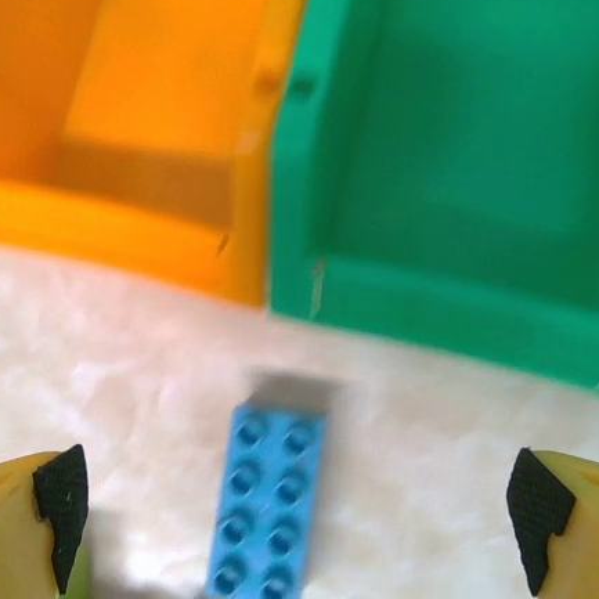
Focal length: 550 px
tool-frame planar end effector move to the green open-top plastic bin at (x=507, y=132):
8 cm to the right and 3 cm up
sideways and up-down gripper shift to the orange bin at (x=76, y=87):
9 cm to the left and 4 cm up
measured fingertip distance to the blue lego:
10 cm
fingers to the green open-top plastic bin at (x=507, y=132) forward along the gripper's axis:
13 cm
